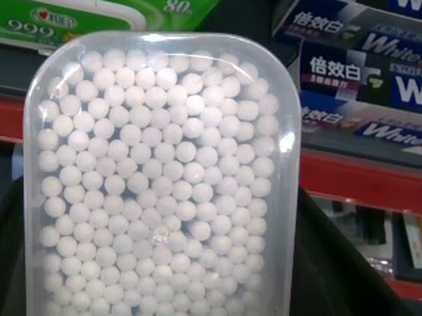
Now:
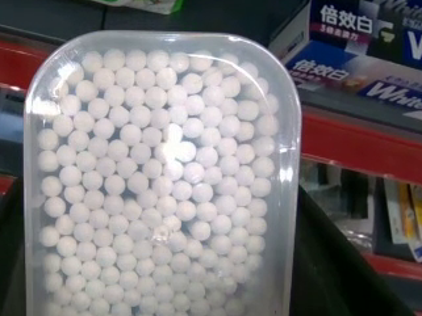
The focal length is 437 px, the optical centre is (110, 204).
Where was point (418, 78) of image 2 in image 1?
[409, 118]
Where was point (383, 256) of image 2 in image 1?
[405, 281]
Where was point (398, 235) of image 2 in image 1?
[420, 259]
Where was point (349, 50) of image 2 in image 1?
[339, 97]
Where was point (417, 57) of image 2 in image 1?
[406, 99]
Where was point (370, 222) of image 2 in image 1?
[388, 247]
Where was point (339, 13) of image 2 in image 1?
[328, 63]
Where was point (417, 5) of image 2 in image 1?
[406, 48]
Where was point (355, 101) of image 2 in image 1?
[353, 140]
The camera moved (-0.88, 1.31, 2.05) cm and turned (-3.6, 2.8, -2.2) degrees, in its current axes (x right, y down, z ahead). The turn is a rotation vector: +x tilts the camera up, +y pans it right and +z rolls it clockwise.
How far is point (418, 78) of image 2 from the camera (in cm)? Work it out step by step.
Match in image 1: (409, 118)
Lens distortion: too large to triangulate
Estimated depth ≈ 29.6 cm
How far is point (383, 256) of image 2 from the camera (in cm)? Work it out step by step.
Match in image 1: (405, 281)
Lens distortion: too large to triangulate
Estimated depth ≈ 76.6 cm
